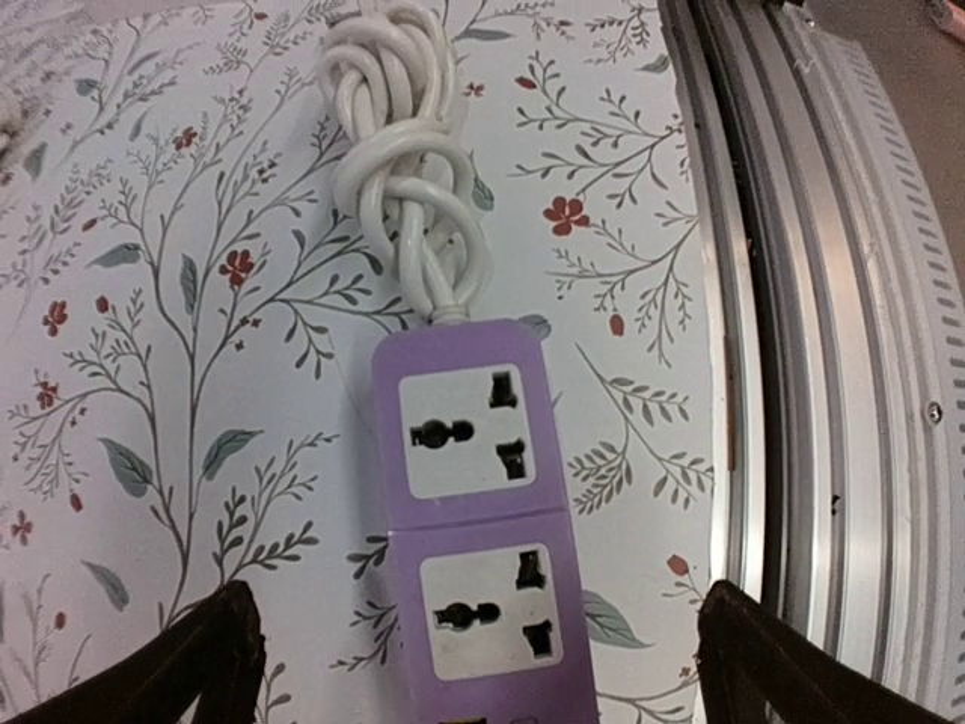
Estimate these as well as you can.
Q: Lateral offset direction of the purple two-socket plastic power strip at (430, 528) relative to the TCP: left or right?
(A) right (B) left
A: (B)
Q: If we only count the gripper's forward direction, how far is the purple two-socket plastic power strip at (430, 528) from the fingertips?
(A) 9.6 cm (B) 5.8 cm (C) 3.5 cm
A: (C)
